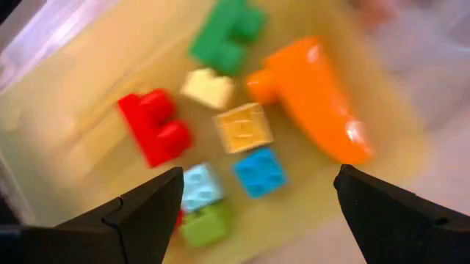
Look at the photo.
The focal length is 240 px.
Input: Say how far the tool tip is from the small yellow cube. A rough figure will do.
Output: Measured from the fingertips, the small yellow cube is 8 centimetres away.
